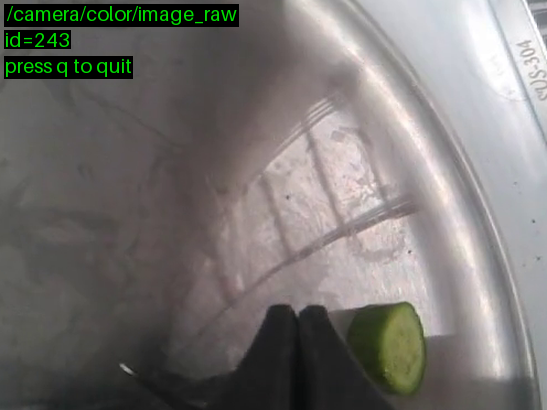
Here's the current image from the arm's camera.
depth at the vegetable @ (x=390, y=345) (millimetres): 156
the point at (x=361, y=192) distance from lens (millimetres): 183
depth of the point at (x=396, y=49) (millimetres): 217
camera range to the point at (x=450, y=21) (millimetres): 247
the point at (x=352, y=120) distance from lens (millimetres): 189
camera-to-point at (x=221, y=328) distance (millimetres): 144
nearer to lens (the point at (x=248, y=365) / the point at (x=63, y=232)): point at (x=248, y=365)
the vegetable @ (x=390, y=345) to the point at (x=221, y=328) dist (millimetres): 50
